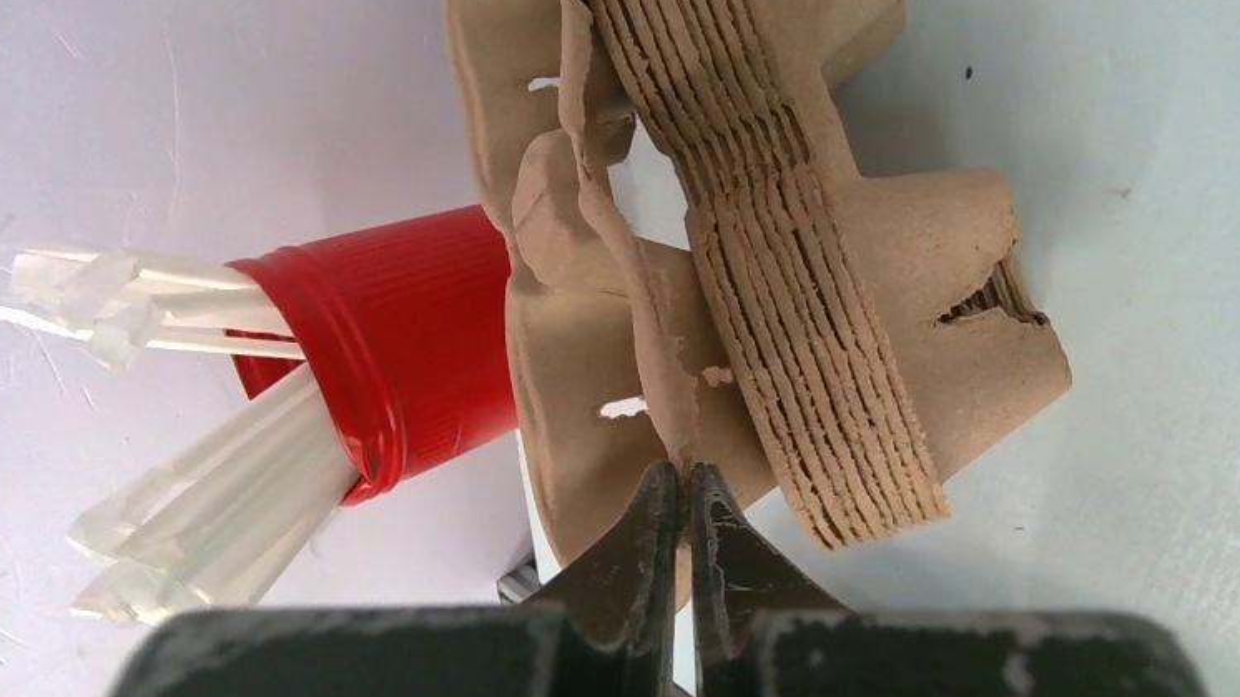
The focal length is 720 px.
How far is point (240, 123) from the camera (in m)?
0.365
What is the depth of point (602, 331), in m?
0.182
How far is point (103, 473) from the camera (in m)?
0.365
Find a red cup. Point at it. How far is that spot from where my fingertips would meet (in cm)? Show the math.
Where the fingertips would meet: at (685, 479), depth: about 14.9 cm
Red cup: at (383, 291), depth: about 26.2 cm
Ahead = object depth - fingertip depth = 26.2 - 14.9 = 11.3 cm
Right of the fingertips: about -11.3 cm
Down from the fingertips: about -5.5 cm
Distance = sqrt(ahead^2 + right^2 + down^2) = sqrt(11.3^2 + (-11.3)^2 + (-5.5)^2) = 16.9 cm
